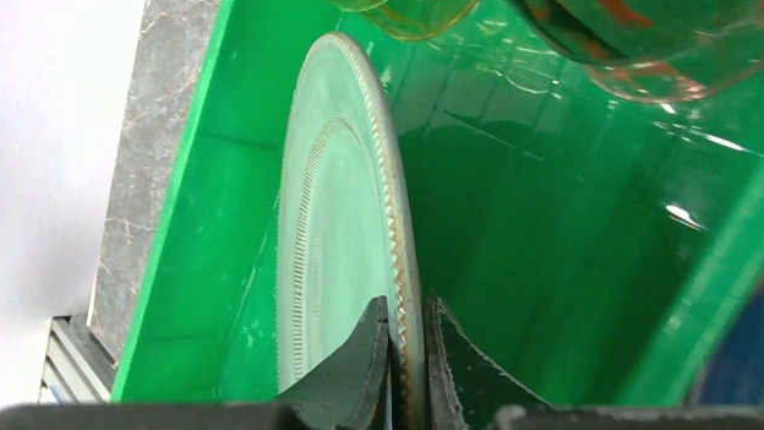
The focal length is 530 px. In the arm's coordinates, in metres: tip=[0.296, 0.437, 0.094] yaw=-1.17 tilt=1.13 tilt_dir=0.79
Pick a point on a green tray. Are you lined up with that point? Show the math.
Green tray: pixel (606, 208)
Going straight down, the gripper lands at: (534, 305)
Gap right in the picture: about 0.031 m
Gap up in the picture: about 0.035 m
Picture right, in the arm's axes = (cos(yaw), sin(yaw)) = (cos(-1.17), sin(-1.17)) = (0.390, -0.921)
Picture up, in the arm's axes = (-sin(yaw), cos(yaw)) = (0.921, 0.390)
Move = gap right * picture right + gap up * picture up = 0.031 * (0.390, -0.921) + 0.035 * (0.921, 0.390) = (0.044, -0.015) m
Target = tip + move = (0.296, 0.437) + (0.044, -0.015) = (0.340, 0.422) m
Length of the move = sqrt(0.044^2 + (-0.015)^2) = 0.046 m
Lined up (within 0.02 m)? 0.046 >= 0.02, so no
